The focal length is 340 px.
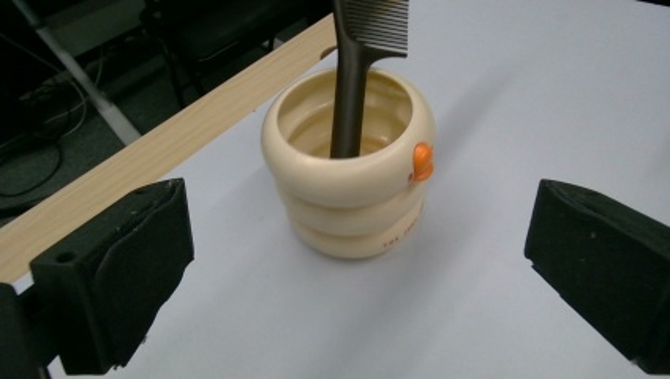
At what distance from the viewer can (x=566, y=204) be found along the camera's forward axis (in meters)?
0.079

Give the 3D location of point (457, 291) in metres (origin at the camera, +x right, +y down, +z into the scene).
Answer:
(0.080, 0.067, 0.225)

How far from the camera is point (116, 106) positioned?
1447 mm

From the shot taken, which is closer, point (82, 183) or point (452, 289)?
point (452, 289)

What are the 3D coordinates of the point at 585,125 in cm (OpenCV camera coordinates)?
(21.9, -5.6, 29.7)

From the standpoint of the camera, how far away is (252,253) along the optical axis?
259 millimetres

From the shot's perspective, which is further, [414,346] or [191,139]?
[191,139]

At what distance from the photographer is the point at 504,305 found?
0.710ft

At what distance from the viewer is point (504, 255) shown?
236mm

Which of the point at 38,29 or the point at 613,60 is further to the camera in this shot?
the point at 38,29

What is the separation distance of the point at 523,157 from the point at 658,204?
0.307 ft

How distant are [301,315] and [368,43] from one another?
0.176 m

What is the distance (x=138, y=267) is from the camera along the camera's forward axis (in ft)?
0.231

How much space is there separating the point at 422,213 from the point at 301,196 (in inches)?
4.36

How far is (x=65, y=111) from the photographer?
59.12 inches

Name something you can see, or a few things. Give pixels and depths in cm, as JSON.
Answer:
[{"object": "holder", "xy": [350, 177], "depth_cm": 17.5}, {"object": "comb", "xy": [351, 75], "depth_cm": 20.4}]

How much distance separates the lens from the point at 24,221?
0.333m

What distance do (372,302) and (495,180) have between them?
140mm
